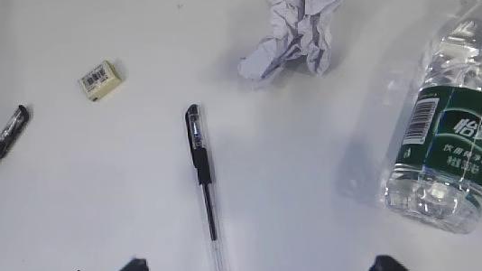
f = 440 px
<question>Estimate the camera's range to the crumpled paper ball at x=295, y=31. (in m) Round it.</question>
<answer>It's about 0.32 metres away.</answer>
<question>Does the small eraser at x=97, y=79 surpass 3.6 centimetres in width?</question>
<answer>no</answer>
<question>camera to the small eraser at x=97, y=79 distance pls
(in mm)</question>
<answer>About 392 millimetres from the camera.</answer>
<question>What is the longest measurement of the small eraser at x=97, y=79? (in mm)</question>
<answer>Around 33 millimetres long.</answer>
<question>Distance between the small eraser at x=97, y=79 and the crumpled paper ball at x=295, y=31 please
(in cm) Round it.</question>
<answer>About 18 centimetres, straight-line.</answer>
